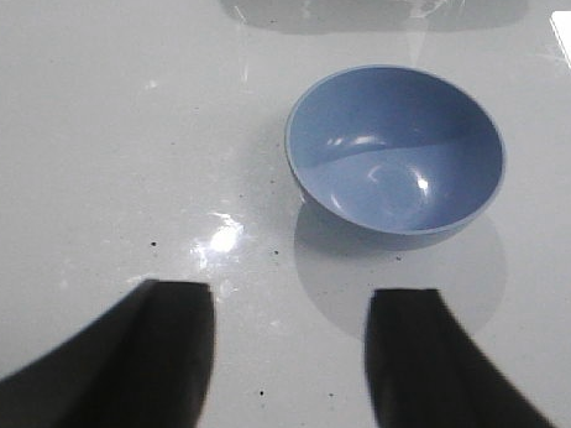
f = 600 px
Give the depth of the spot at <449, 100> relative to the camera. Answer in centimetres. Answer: 40.3 cm
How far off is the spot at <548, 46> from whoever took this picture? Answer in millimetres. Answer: 504 mm
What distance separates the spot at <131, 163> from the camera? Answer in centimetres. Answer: 42.4 cm
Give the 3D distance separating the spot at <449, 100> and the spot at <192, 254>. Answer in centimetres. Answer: 19.8 cm
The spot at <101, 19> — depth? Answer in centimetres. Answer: 50.8 cm
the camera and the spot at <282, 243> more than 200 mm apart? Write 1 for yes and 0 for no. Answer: 1
